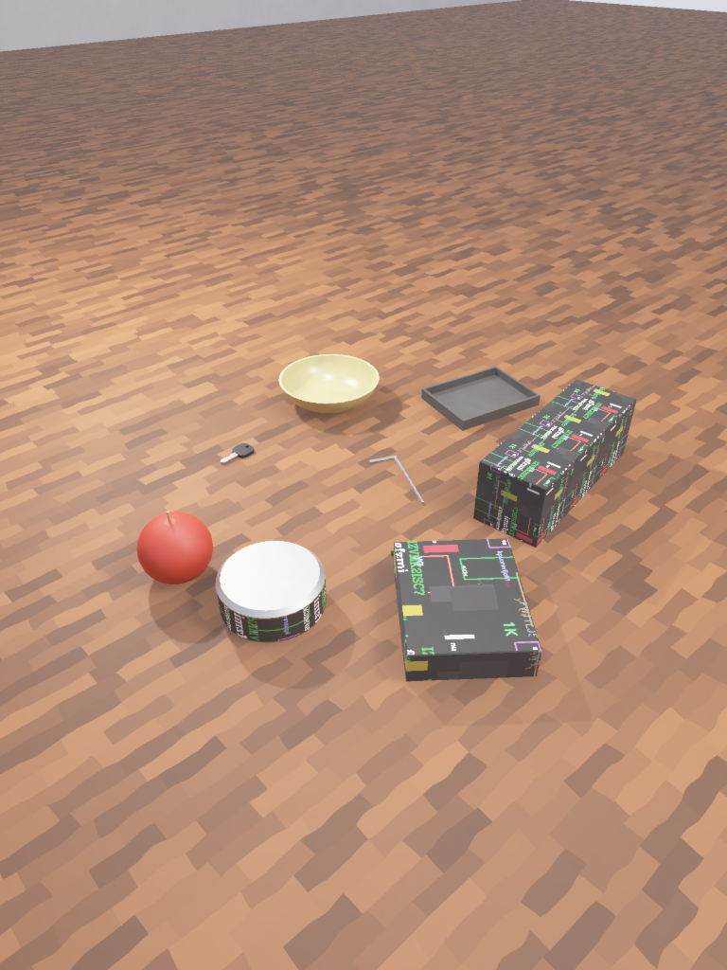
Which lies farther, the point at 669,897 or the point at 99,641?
the point at 99,641

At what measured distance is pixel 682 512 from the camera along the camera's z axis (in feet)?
2.275

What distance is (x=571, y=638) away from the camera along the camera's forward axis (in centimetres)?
57.3

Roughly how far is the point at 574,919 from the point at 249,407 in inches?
23.42

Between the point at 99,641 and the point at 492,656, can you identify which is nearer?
the point at 492,656

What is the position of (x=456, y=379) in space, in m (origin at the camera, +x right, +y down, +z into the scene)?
(0.108, -0.123, 0.870)

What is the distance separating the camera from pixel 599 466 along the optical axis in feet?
2.354

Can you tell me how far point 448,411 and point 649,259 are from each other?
0.605m

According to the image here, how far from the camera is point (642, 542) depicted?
661 millimetres

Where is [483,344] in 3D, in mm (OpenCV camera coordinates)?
(155, -182, 969)

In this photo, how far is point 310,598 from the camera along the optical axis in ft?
1.849

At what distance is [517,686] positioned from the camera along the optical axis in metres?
0.538

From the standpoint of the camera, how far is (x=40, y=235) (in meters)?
1.310

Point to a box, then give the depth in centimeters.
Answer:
(463,611), 55.7 centimeters

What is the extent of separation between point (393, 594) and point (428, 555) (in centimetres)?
4.3

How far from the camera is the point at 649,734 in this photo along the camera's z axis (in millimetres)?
506

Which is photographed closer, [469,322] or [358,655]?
[358,655]

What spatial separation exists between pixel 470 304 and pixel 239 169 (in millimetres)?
843

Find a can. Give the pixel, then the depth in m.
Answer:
(271, 591), 0.566 m
